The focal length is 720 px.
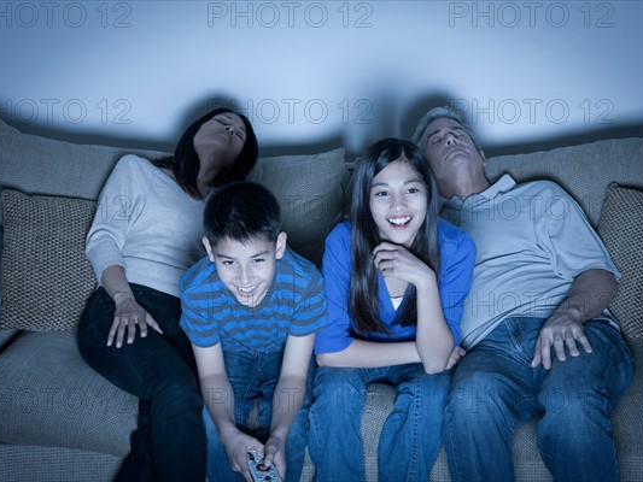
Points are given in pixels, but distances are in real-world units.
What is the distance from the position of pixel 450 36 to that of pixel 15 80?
65.0 inches

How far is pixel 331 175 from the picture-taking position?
2.34 meters

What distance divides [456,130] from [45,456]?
59.7 inches

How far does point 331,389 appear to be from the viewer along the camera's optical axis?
1786mm

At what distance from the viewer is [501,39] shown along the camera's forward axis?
8.62ft

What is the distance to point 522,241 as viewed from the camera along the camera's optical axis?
2.08 metres

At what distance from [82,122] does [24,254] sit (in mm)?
823

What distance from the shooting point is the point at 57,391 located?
186cm

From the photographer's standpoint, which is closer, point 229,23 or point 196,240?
point 196,240

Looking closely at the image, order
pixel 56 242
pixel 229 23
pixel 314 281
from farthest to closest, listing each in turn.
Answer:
pixel 229 23 > pixel 56 242 > pixel 314 281

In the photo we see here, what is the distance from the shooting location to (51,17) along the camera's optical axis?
2684 mm

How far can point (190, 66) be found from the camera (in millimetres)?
2679

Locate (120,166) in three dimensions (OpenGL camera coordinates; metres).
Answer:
(-0.62, 0.23, -2.20)

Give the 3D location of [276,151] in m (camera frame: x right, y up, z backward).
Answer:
(-0.17, 0.35, -2.77)

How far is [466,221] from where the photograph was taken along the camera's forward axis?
84.7 inches

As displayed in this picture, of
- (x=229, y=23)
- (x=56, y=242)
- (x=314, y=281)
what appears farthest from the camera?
(x=229, y=23)

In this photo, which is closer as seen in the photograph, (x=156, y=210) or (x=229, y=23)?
(x=156, y=210)

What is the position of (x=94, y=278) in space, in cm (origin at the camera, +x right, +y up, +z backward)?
(-68, -11, -215)

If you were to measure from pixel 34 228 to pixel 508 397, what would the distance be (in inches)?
56.2

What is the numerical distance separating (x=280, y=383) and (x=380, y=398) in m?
0.26

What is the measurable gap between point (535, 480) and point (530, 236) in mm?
686

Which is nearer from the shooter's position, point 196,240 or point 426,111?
point 196,240

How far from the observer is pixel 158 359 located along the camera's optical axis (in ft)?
6.01
